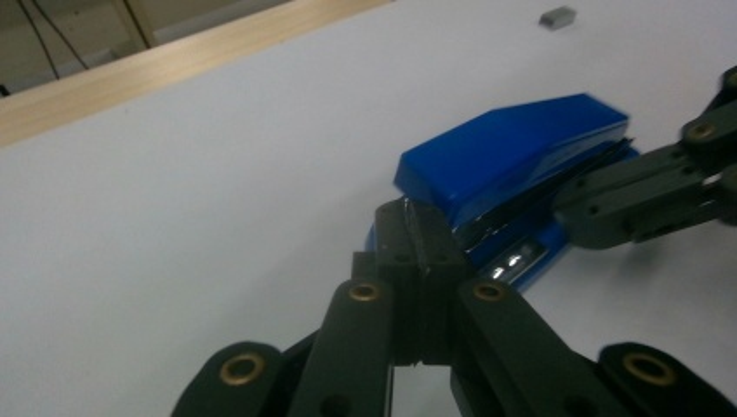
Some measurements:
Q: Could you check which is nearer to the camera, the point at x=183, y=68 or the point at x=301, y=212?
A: The point at x=301, y=212.
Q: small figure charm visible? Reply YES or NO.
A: NO.
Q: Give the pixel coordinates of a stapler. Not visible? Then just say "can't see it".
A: x=511, y=152
